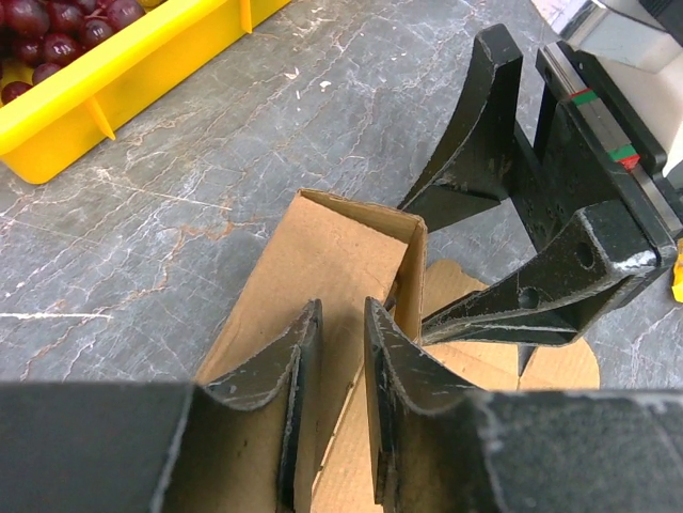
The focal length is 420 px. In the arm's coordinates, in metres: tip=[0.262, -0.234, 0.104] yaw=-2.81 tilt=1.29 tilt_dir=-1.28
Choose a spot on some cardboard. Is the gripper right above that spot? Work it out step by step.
Cardboard: at (337, 251)
Where the gripper would land: (340, 315)
Error right in the picture ≈ -0.001 m
Error up in the picture ≈ 0.025 m
Picture right, in the arm's axes = (cos(yaw), sin(yaw)) = (cos(-2.81), sin(-2.81)) = (-0.946, -0.326)
Picture up, in the arm's axes = (-sin(yaw), cos(yaw)) = (0.326, -0.946)
Move = error right · picture right + error up · picture up = -0.001 · (-0.946, -0.326) + 0.025 · (0.326, -0.946) = (0.009, -0.023) m
New position = tip + move = (0.262, -0.234) + (0.009, -0.023) = (0.271, -0.257) m
Distance to move = √(0.009² + (-0.023)²) = 0.025 m
Lined up (within 0.02 m)? 0.025 ≥ 0.02, so no
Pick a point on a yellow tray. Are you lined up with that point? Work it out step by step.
Yellow tray: at (75, 109)
Where the gripper would land: (340, 315)
Error right in the picture ≈ -0.134 m
Error up in the picture ≈ 0.115 m
Picture right, in the arm's axes = (cos(yaw), sin(yaw)) = (cos(-2.81), sin(-2.81)) = (-0.946, -0.326)
Picture up, in the arm's axes = (-sin(yaw), cos(yaw)) = (0.326, -0.946)
Move = error right · picture right + error up · picture up = -0.134 · (-0.946, -0.326) + 0.115 · (0.326, -0.946) = (0.164, -0.065) m
New position = tip + move = (0.262, -0.234) + (0.164, -0.065) = (0.426, -0.299) m
Distance to move = √(0.164² + (-0.065)²) = 0.176 m
Lined up (within 0.02 m)? 0.176 ≥ 0.02, so no
